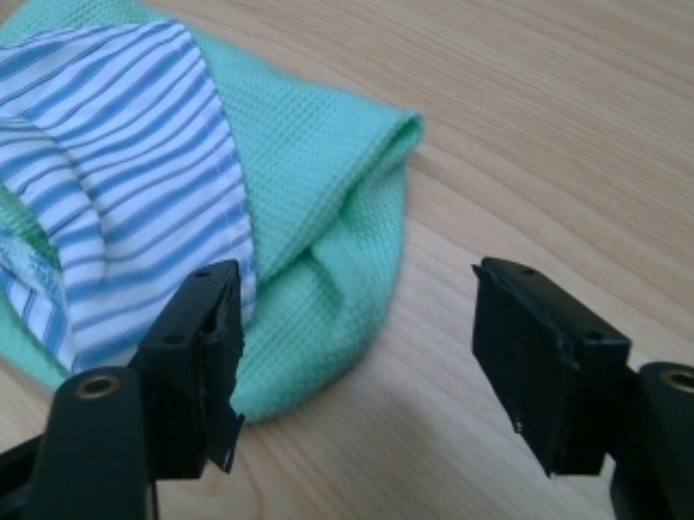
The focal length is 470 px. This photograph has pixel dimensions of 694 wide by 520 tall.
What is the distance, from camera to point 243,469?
0.12 meters

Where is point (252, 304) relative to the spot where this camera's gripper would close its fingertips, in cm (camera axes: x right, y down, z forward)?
(-2.9, 0.6, 2.0)

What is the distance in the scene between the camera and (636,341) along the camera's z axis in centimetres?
14.2

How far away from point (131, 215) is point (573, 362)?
0.12 m

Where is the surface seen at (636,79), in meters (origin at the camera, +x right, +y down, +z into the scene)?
(0.119, -0.075, 0.200)

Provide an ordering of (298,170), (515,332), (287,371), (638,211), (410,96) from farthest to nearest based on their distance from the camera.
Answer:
(410,96) > (638,211) > (298,170) > (287,371) > (515,332)

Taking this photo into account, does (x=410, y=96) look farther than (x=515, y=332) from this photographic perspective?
Yes

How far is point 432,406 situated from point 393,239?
0.167 feet

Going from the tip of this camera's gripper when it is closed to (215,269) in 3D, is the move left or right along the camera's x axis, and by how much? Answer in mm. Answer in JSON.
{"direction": "left", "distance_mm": 28}

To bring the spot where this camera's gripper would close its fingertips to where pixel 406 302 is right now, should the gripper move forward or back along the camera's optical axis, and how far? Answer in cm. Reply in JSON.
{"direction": "forward", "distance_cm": 3.2}

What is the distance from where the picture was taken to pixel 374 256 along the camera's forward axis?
0.15 meters

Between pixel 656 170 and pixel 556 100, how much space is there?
4.5cm

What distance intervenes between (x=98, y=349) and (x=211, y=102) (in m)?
0.08

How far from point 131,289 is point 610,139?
0.18 meters

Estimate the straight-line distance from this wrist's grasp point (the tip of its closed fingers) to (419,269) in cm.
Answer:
4.3

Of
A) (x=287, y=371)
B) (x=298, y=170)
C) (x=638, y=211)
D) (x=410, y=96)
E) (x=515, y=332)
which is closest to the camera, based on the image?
(x=515, y=332)

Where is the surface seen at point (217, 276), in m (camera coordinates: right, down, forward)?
(-0.025, 0.003, 0.088)

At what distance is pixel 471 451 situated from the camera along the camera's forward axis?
124 millimetres

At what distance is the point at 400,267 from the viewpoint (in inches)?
5.89

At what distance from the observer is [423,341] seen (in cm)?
13.8

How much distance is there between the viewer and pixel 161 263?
130 mm

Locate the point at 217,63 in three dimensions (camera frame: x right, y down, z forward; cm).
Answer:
(-4.4, -6.7, 15.7)

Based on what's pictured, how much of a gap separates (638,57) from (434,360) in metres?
0.17

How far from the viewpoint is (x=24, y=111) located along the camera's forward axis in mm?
148

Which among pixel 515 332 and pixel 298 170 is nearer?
pixel 515 332

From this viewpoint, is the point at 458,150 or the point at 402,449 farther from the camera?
the point at 458,150

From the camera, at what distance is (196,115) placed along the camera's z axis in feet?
0.49
